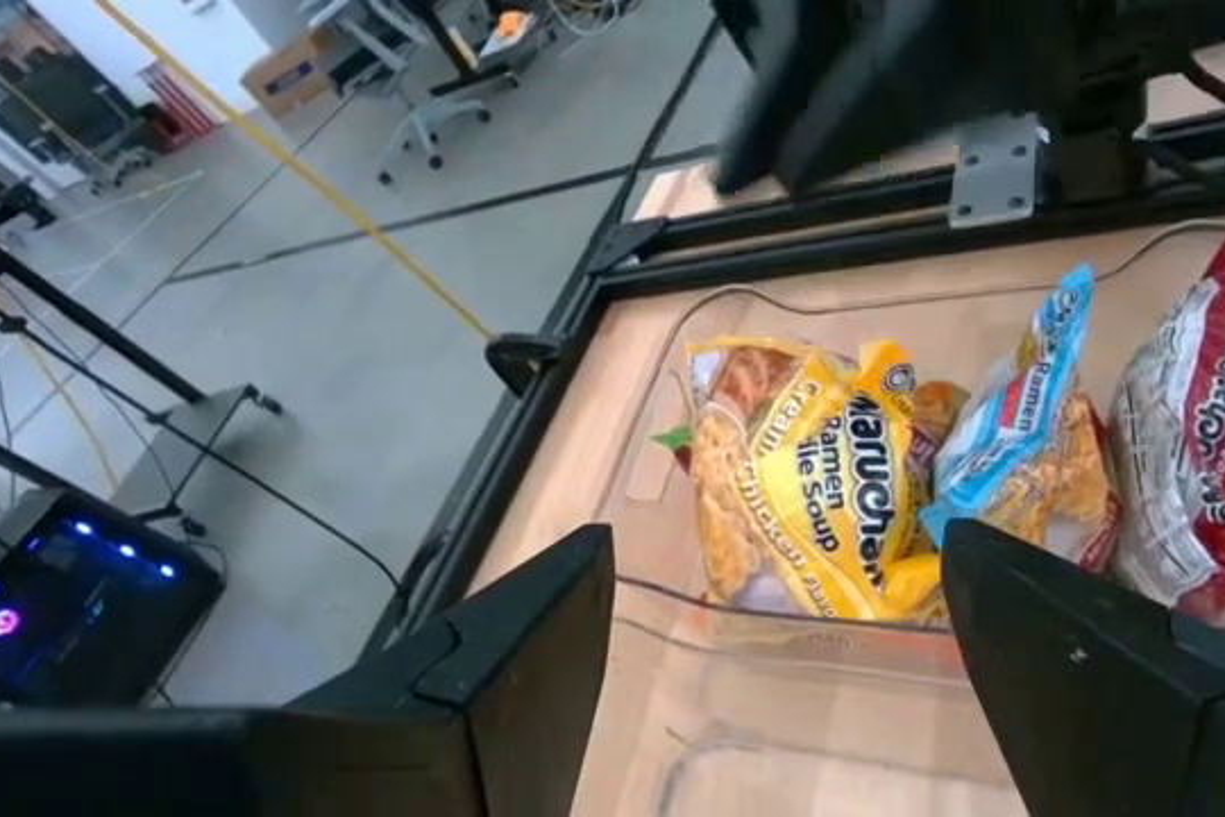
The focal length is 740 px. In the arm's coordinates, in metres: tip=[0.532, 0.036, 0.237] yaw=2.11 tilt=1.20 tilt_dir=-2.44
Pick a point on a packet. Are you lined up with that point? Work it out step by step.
Packet: pixel (1205, 411)
Going straight down, the gripper lands: below the image
Offset right in the image ≈ 0.117 m
Offset up in the image ≈ 0.113 m
Image right, in the arm's axes = (cos(yaw), sin(yaw)) = (cos(2.11), sin(2.11)) = (-0.513, 0.858)
Image up, in the arm's axes = (-sin(yaw), cos(yaw)) = (-0.858, -0.513)
Move = offset right * image right + offset up * image up = 0.117 * (-0.513, 0.858) + 0.113 * (-0.858, -0.513) = (-0.157, 0.042) m
Goal = tip + move = (0.532, 0.036) + (-0.157, 0.042) = (0.375, 0.078) m
Length of the move = sqrt((-0.157)^2 + 0.042^2) = 0.163 m
Lined up (within 0.02 m)? 0.163 >= 0.02, so no
